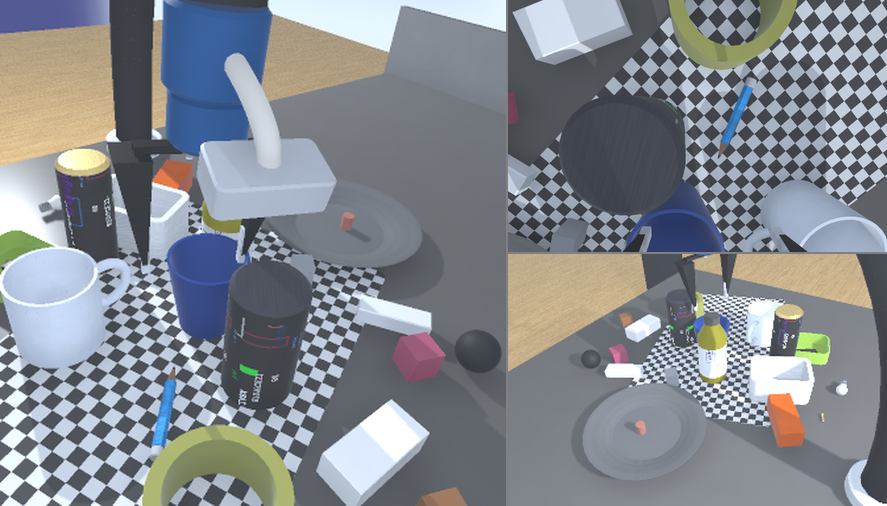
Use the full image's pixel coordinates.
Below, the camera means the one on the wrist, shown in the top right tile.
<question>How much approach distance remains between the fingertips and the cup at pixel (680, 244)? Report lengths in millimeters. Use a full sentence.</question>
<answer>To be level with the cup at pixel (680, 244), the gripper must still advance 71mm.</answer>
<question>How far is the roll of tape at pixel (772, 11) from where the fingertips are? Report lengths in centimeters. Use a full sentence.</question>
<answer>The straight-line distance between the gripper tips and the roll of tape at pixel (772, 11) is 18.1cm.</answer>
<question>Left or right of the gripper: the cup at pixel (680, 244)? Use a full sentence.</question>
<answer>To line up with the cup at pixel (680, 244), the gripper must shift left.</answer>
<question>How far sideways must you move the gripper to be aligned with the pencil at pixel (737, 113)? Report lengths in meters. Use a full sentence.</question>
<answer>Taken left-right from the claw, the pencil at pixel (737, 113) is located 0.034m right.</answer>
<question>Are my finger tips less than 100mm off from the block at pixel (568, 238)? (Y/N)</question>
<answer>N.</answer>
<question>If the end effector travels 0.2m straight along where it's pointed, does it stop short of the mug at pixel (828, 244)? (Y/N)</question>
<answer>N.</answer>
